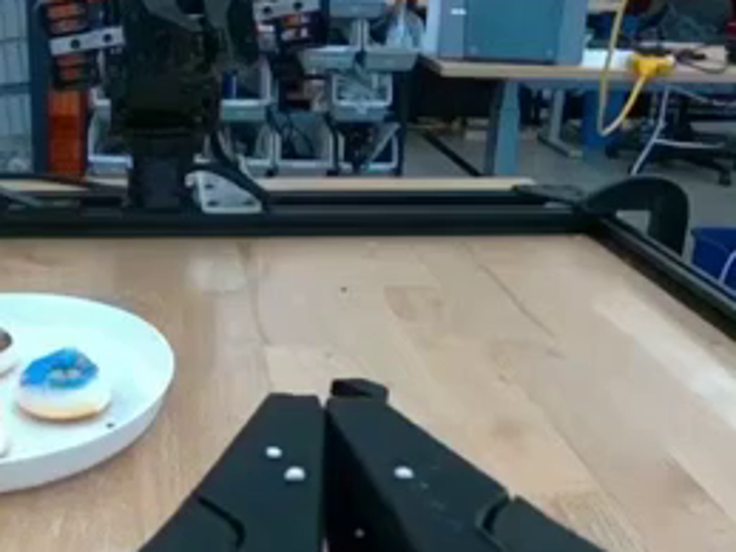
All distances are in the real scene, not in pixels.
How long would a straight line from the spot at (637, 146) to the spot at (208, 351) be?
About 127.9 inches
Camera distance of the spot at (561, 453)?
About 18.3 inches
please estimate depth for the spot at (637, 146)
About 140.2 inches
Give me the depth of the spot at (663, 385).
About 21.3 inches
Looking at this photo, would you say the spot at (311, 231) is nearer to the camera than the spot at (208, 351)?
No
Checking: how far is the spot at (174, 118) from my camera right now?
About 27.9 inches
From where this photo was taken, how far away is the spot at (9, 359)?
About 19.1 inches
